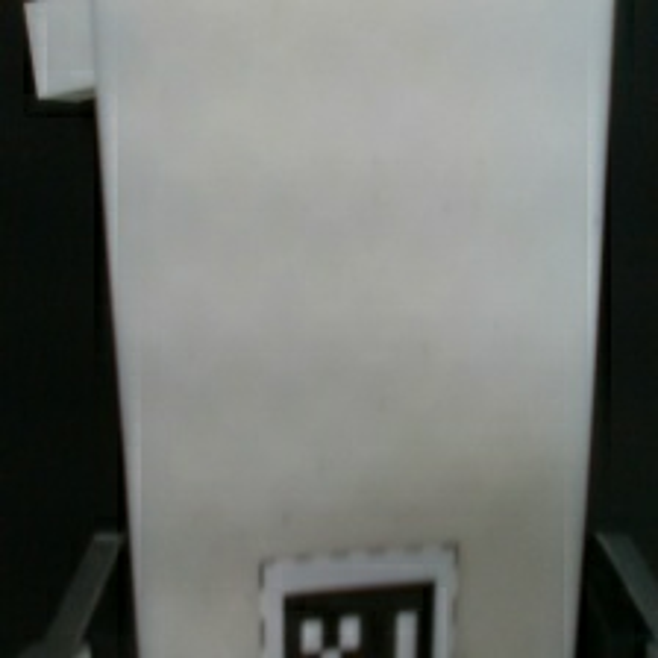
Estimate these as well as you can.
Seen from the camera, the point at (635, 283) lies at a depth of 225 millimetres.
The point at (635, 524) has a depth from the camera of 241 millimetres.
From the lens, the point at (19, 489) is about 235 millimetres away.
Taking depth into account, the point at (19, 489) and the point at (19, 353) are 40 millimetres apart.
